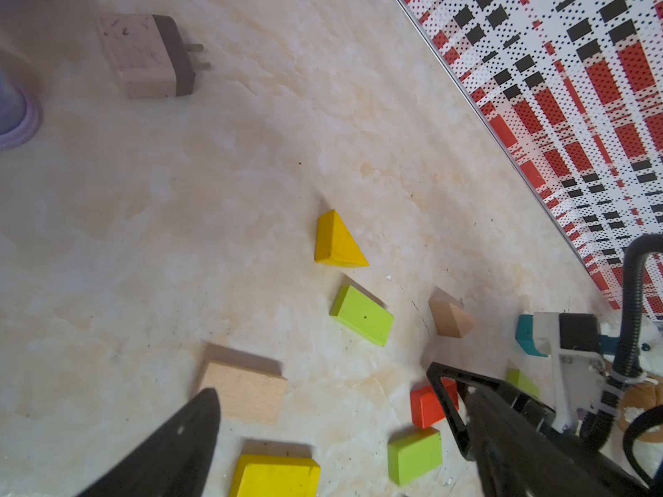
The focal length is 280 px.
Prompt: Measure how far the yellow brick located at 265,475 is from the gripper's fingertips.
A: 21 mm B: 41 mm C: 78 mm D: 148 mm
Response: D: 148 mm

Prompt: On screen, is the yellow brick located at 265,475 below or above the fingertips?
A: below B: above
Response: A: below

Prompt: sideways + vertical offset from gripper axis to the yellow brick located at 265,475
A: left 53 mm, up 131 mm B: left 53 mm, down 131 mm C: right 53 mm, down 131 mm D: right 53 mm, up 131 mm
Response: B: left 53 mm, down 131 mm

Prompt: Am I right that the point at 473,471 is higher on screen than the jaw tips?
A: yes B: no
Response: B: no

